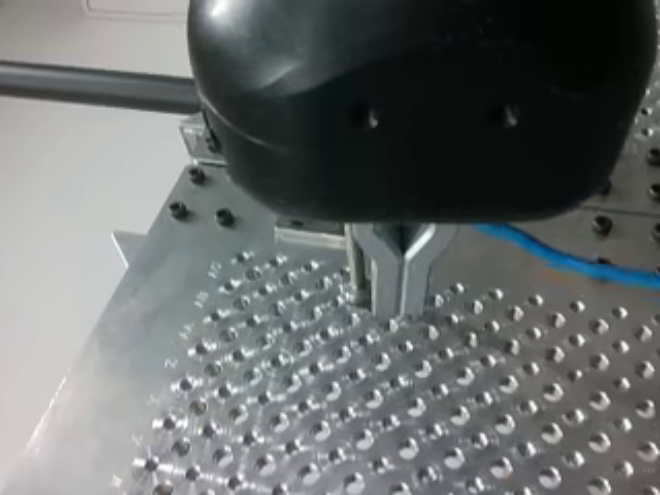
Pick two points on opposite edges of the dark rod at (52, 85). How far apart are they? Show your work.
Real span: about 2.7 cm
Endpoints: (51, 99), (55, 66)
Span in the image = sqrt((55 - 51)^2 + (99 - 66)^2) = 33 px
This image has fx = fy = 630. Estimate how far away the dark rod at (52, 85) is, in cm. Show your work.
Depth = focal length * real span / span in the image = 630 * 2.7 / 33 = 51.5 cm
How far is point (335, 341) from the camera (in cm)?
31.2
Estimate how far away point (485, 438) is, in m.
0.27
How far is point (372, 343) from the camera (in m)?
0.31
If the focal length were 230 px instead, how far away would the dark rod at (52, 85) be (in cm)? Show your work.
Depth = focal length * real span / span in the image = 230 * 2.7 / 33 = 18.8 cm
